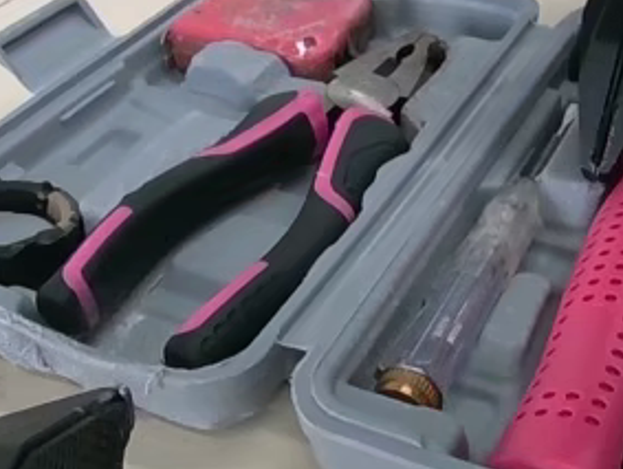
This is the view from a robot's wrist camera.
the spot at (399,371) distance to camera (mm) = 169
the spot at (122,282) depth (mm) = 208
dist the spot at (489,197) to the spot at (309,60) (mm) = 92
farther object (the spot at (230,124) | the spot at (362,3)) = spot at (362,3)
